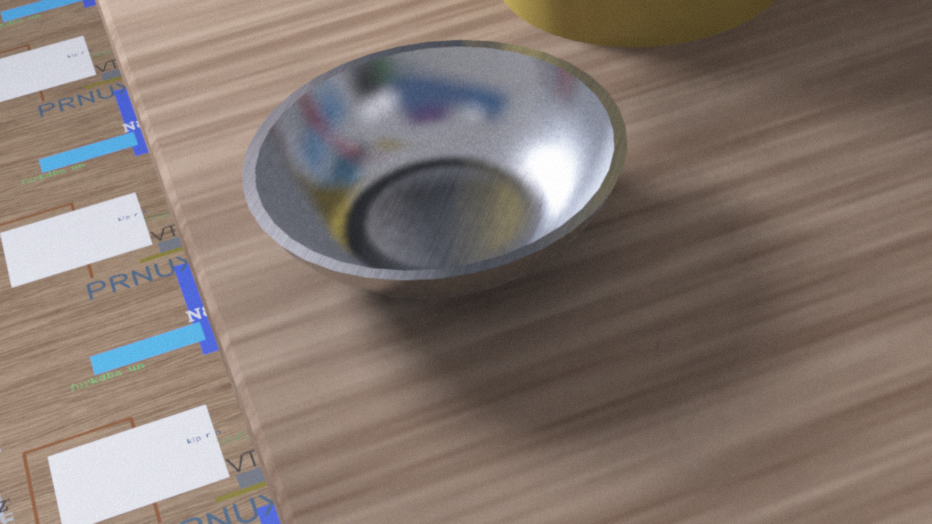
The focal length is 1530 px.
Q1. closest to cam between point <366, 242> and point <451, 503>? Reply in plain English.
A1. Point <366, 242> and point <451, 503> differ in depth, and the closer of them is point <451, 503>.

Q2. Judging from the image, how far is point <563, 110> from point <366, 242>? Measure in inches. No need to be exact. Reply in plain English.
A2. In the real scene, point <563, 110> and point <366, 242> are separated by 2 inches, point to point.

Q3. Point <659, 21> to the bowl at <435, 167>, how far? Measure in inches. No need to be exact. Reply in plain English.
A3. Measured in 3D, the distance from point <659, 21> to the bowl at <435, 167> is 3 inches.

